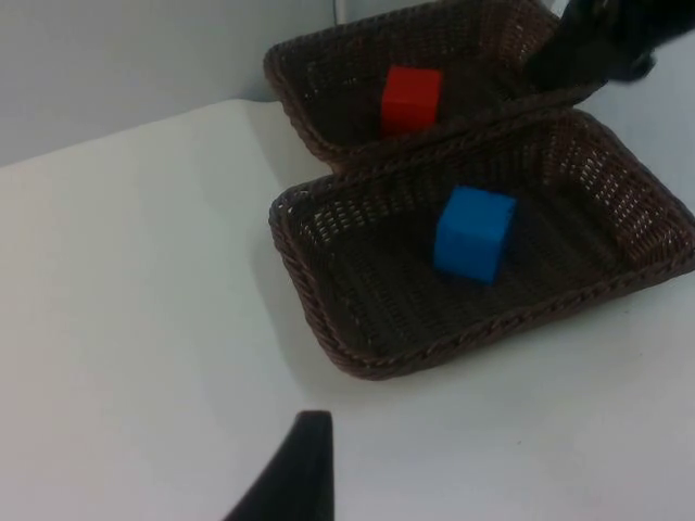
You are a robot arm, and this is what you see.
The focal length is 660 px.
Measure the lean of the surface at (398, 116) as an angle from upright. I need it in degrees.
roughly 1 deg
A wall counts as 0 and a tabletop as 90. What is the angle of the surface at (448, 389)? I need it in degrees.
roughly 90 deg
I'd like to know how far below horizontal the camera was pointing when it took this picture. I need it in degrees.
roughly 49 deg
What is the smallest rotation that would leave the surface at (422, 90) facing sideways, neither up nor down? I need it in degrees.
roughly 88 deg
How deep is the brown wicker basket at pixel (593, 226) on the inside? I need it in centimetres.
roughly 5 cm
